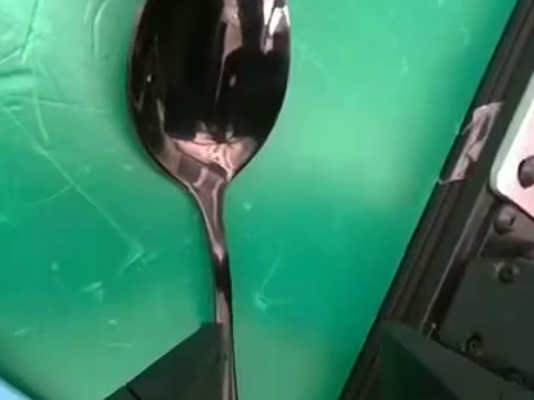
Q: Is the arm lined up on the silver spoon, give or take 0.04 m? Yes or no?
A: no
Q: tcp to the silver spoon along the approach axis, how far
Report lengths in m.
A: About 0.03 m along the axis.
